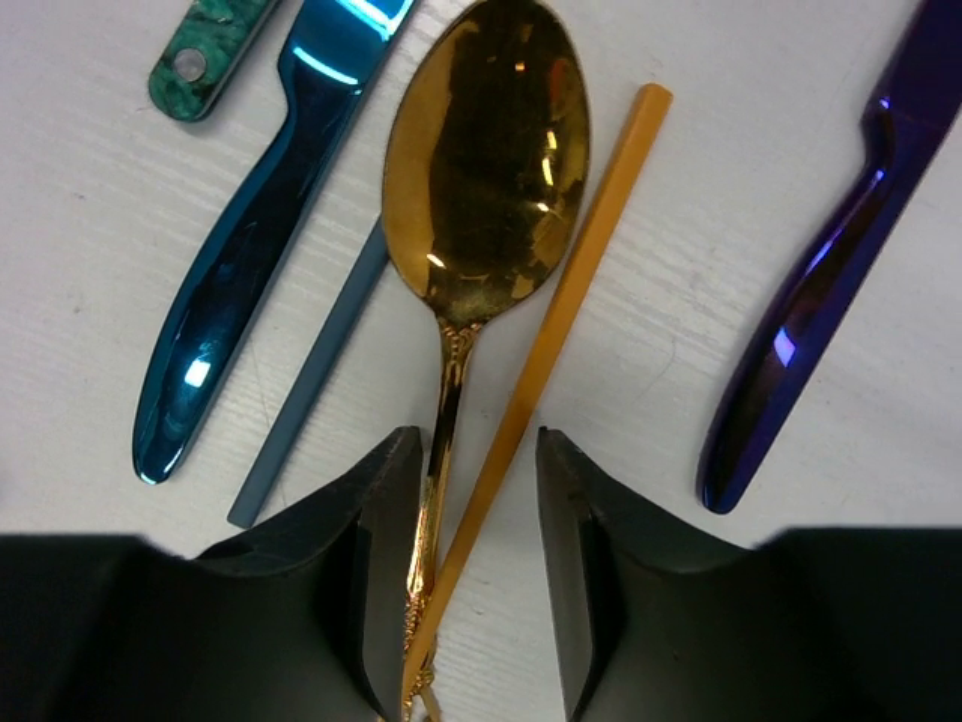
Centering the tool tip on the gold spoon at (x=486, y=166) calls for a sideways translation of 0.002 metres to the right.
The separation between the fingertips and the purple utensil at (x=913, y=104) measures 0.127 metres.
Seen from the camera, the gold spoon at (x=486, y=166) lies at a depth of 0.119 metres.
